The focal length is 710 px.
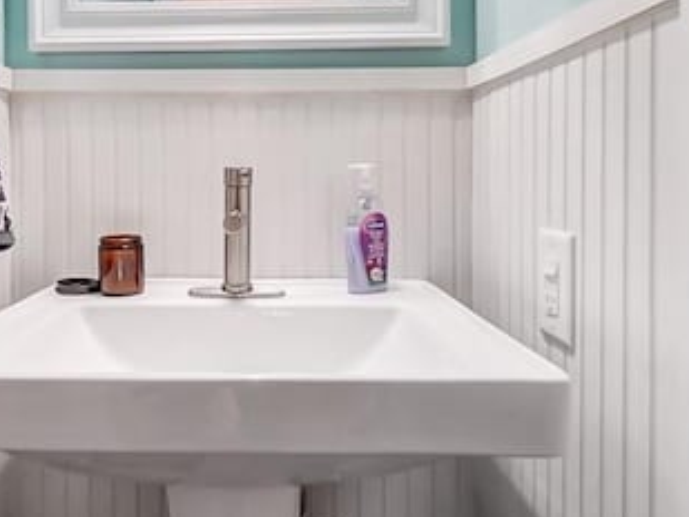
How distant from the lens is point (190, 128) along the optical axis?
115 cm

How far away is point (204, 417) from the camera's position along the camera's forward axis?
598 mm

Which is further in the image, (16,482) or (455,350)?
(16,482)

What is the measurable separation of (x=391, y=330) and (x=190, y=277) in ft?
1.24

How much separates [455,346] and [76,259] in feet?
2.27

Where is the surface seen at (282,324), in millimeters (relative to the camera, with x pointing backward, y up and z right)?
(-1006, -89, -90)

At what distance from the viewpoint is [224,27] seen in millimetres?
1144

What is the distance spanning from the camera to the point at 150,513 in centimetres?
122

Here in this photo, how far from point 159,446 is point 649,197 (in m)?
0.50

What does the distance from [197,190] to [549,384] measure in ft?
2.34

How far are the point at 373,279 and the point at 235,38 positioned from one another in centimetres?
45

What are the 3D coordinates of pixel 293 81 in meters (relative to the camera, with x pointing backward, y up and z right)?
(-1.14, 0.29, -0.09)

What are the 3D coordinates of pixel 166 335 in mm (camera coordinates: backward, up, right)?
(-993, -106, -252)

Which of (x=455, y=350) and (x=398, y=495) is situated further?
(x=398, y=495)

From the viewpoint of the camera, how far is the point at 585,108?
0.81 meters

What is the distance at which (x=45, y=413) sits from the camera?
593 mm

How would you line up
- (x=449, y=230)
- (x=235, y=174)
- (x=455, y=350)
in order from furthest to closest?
1. (x=449, y=230)
2. (x=235, y=174)
3. (x=455, y=350)

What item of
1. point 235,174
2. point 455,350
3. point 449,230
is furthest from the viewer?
point 449,230

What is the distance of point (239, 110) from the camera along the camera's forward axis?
116 cm

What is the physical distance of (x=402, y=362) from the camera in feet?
3.01

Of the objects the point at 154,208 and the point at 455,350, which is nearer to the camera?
the point at 455,350

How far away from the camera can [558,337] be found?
3.01ft

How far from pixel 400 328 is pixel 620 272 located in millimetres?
309
